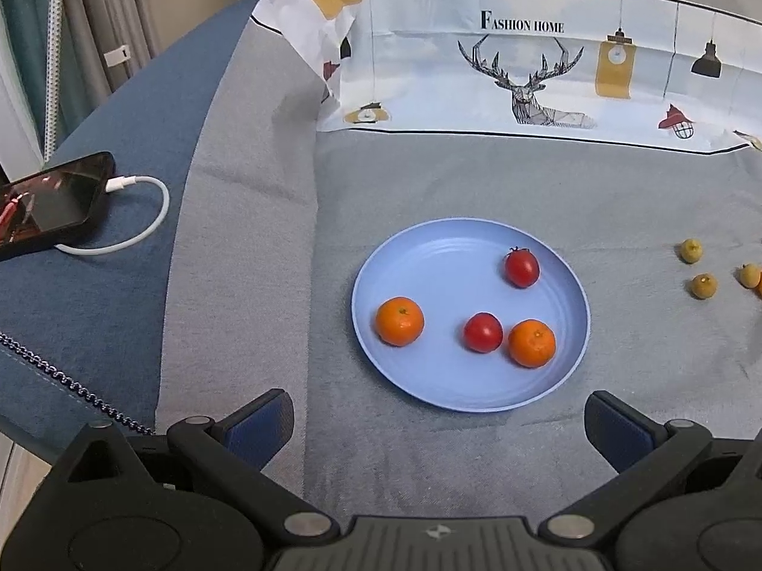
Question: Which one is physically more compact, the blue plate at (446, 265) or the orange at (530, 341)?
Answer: the orange

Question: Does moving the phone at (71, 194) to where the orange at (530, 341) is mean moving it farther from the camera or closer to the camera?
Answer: farther

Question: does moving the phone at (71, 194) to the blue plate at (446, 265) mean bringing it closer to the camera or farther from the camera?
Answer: farther

